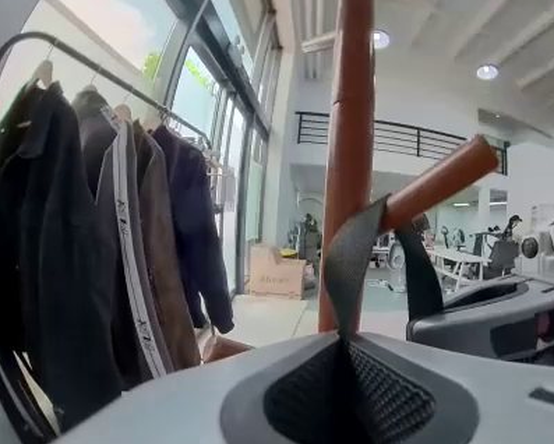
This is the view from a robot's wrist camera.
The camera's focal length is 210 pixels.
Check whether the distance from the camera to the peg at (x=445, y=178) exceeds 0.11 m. No.
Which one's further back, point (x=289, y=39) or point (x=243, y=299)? point (x=289, y=39)
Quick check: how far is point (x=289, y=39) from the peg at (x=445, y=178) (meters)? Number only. 4.84
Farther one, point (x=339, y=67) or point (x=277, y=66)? point (x=277, y=66)
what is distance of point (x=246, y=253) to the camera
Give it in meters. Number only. 3.09
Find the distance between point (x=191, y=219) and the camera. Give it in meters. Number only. 0.71
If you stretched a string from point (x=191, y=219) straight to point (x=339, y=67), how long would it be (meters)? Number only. 0.67
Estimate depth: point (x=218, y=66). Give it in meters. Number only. 1.74
